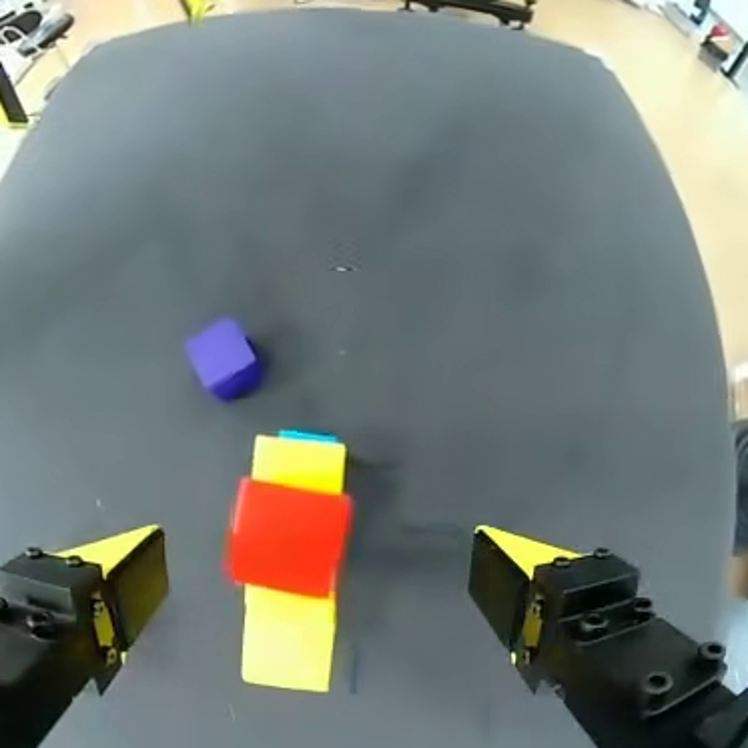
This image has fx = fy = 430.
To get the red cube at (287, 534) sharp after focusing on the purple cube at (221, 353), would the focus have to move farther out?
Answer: no
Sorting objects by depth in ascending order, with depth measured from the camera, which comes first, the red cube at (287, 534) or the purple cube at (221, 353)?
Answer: the red cube
